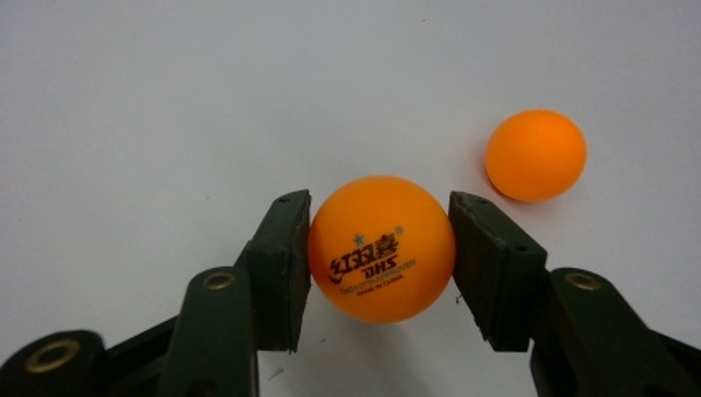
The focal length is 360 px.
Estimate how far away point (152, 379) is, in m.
0.060
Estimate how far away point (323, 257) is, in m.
0.075
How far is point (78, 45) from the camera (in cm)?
17.5
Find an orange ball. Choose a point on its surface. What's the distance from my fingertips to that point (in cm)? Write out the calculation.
Where the fingertips would meet: pixel (378, 219), depth ≈ 11.2 cm
Orange ball: pixel (381, 243), depth ≈ 7.0 cm
Ahead = object depth - fingertip depth = 7.0 - 11.2 = -4.2 cm
Right of the fingertips ≈ -0.3 cm
Down from the fingertips ≈ 0.2 cm
Straight-line distance = √(ahead² + right² + down²) = √((-4.2)² + (-0.3)² + 0.2²) = 4.2 cm
